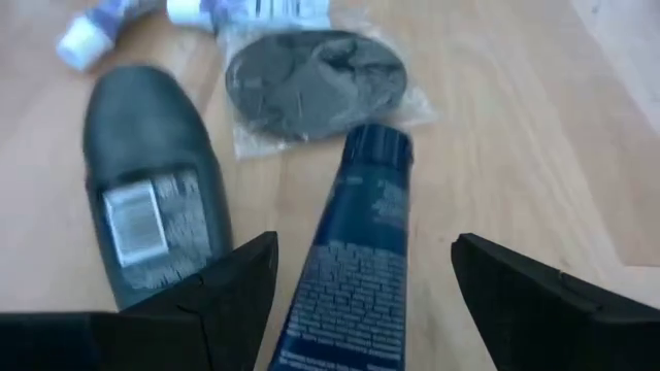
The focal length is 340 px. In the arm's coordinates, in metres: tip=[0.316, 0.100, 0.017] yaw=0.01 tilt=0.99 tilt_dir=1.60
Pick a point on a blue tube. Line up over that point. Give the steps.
Blue tube: pixel (355, 257)
Going straight down, the gripper lands at: (364, 249)
Gap right in the image ≈ -0.003 m
Gap up in the image ≈ -0.003 m
Image right, in the arm's axes = (cos(yaw), sin(yaw)) = (cos(0.01), sin(0.01)) = (1.000, 0.010)
Image up, in the arm's axes = (-sin(yaw), cos(yaw)) = (-0.010, 1.000)
Move = gap right · image right + gap up · image up = -0.003 · (1.000, 0.010) + (-0.003) · (-0.010, 1.000) = (-0.003, -0.003) m
Goal = tip + move = (0.316, 0.100) + (-0.003, -0.003) = (0.313, 0.097) m
Length of the move = √((-0.003)² + (-0.003)²) = 0.004 m
Lined up before the move (within 0.02 m)? 0.004 < 0.02, so yes
